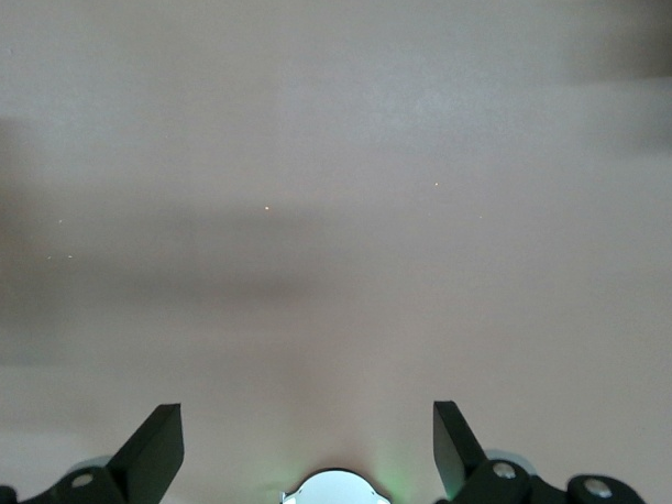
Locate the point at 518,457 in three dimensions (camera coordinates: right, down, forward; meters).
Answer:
(0.311, 0.350, 0.716)

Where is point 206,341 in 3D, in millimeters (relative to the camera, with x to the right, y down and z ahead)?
(-207, 143, 679)

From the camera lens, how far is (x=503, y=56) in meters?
0.569

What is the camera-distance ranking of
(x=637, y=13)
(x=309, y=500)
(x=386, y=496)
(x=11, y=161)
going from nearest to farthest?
(x=637, y=13), (x=11, y=161), (x=309, y=500), (x=386, y=496)

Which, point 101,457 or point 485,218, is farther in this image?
point 101,457

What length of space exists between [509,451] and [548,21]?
66.3 centimetres

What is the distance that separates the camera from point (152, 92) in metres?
0.590

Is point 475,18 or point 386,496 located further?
point 386,496

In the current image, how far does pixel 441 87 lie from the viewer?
0.581 meters

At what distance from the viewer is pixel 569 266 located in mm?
635

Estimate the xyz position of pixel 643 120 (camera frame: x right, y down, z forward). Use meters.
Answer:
(0.427, -0.182, 0.584)

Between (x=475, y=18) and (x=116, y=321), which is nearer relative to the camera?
(x=475, y=18)

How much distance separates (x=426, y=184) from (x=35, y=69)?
0.566 m

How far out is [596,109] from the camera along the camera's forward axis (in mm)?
582

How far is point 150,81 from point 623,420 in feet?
2.959

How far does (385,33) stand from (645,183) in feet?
1.394

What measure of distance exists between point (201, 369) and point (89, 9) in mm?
541

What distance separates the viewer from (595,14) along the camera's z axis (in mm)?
555

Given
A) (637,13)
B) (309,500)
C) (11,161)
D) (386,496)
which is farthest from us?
(386,496)

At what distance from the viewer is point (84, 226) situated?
63.8 centimetres

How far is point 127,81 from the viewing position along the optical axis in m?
0.587

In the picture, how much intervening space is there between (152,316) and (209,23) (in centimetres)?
43.7

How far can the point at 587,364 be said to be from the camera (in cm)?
67.2
